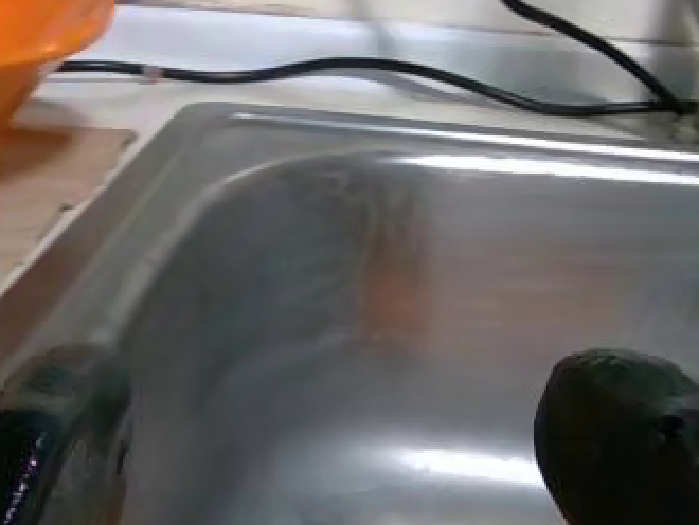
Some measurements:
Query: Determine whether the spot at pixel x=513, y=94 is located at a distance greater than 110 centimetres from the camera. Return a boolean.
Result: false
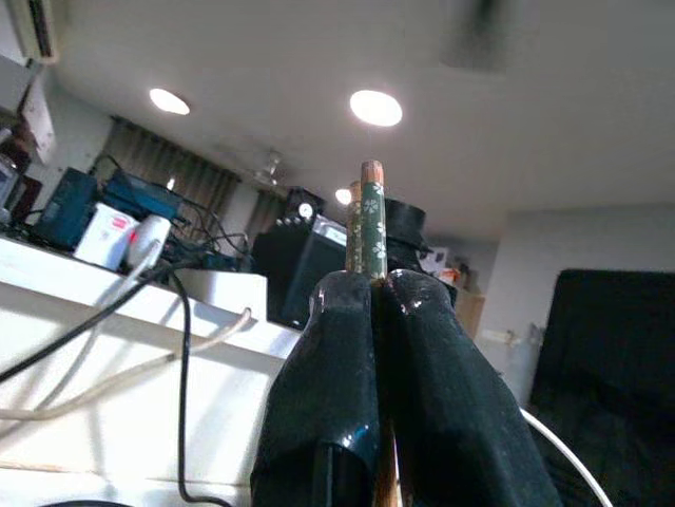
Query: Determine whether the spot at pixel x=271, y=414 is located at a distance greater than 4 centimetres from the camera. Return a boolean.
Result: true
